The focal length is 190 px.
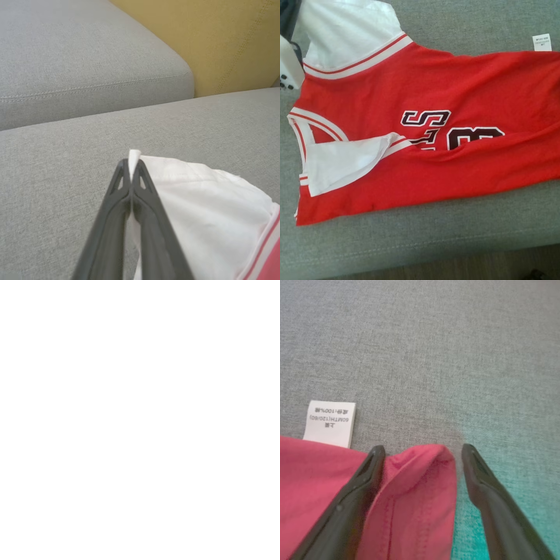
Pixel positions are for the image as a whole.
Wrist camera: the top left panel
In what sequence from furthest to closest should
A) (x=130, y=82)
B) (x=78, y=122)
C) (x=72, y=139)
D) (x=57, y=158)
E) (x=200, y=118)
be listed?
(x=130, y=82)
(x=200, y=118)
(x=78, y=122)
(x=72, y=139)
(x=57, y=158)

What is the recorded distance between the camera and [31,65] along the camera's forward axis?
0.37 m

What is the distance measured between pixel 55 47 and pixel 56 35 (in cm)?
6.0

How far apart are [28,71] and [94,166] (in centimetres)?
28.0

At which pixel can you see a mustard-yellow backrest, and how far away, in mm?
(223, 39), 508 mm

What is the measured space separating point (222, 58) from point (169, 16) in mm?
247

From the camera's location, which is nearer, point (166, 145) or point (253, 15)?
point (166, 145)

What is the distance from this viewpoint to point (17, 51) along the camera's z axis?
1.285 feet

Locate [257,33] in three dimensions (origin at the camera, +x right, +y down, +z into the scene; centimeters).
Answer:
(28.0, -25.5, 46.8)

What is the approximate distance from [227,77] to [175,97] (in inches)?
6.53

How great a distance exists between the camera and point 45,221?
0.526 feet

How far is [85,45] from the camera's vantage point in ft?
1.48

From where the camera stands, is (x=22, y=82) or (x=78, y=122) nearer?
(x=78, y=122)

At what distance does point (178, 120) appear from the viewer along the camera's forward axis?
0.31 metres

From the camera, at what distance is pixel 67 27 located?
0.49 metres

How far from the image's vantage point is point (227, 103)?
0.38 metres

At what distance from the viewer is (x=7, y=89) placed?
1.100 feet

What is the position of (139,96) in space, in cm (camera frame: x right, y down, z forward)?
(-0.3, -10.3, 45.7)
